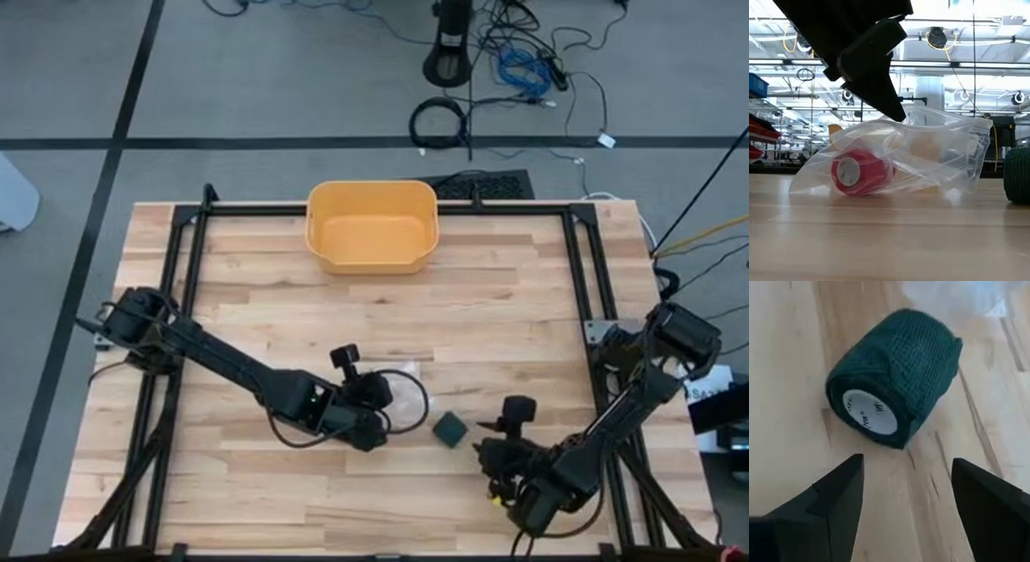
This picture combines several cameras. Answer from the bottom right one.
finger-to-dark green bandage roll at (893, 374) gap = 40 mm
